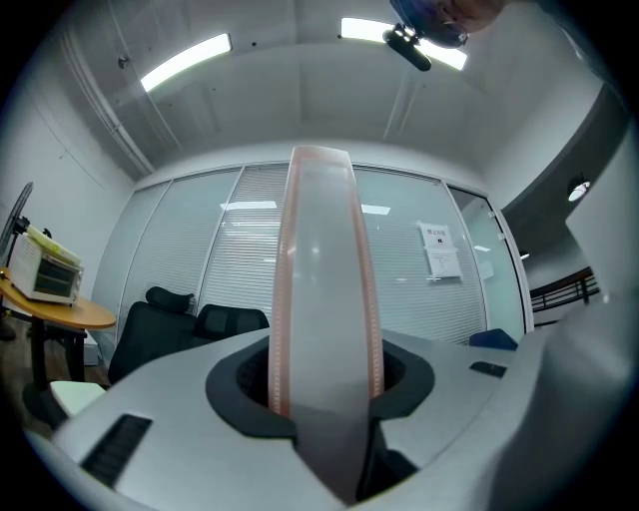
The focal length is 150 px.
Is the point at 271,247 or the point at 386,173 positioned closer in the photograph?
the point at 271,247

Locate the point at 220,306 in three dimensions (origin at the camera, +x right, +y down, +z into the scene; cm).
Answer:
(-48.9, 27.4, 66.0)

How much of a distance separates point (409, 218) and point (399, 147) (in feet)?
3.728

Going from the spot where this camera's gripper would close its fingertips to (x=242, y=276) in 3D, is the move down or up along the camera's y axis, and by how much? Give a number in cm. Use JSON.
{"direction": "down", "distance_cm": 10.2}

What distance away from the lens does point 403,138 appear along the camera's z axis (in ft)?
5.206

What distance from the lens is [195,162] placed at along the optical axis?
1420 mm

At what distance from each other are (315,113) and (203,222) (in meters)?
1.913

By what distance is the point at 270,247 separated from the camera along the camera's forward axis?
0.993 m

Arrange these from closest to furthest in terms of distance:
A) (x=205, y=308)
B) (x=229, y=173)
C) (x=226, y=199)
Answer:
(x=205, y=308)
(x=226, y=199)
(x=229, y=173)

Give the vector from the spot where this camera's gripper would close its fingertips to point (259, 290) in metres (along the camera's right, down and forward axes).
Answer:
(-0.364, 0.181, 0.766)

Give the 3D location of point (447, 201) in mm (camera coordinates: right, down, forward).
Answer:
(1326, -527, 1204)

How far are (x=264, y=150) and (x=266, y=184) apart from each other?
58.7cm

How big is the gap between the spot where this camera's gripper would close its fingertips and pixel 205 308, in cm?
76.0

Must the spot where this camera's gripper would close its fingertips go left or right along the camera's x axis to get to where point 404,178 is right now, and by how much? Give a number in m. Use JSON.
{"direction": "right", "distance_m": 0.877}

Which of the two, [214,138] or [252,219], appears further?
[214,138]

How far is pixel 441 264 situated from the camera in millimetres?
934

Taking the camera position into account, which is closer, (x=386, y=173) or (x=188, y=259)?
(x=188, y=259)

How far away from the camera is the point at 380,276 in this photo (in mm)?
927

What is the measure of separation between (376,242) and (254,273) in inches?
33.83

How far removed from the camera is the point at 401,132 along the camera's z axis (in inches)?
60.39

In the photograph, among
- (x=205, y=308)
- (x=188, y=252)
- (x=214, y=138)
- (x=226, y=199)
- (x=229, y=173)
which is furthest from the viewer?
(x=214, y=138)

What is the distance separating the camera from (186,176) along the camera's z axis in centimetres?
131.4

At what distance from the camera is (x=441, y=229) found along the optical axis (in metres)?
1.057

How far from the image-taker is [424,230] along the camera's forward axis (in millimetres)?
1050

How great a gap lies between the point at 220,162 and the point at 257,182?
692 millimetres

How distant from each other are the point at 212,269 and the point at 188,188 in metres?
1.099

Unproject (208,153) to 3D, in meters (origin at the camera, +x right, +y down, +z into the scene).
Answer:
(-1.400, -1.284, 1.474)
